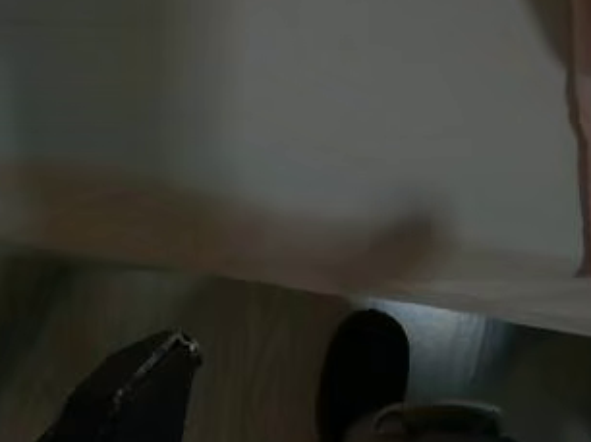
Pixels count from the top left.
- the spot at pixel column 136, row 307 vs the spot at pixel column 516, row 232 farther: The spot at pixel column 136, row 307
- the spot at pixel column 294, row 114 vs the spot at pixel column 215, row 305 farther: The spot at pixel column 215, row 305
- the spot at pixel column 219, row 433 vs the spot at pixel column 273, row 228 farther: The spot at pixel column 219, row 433
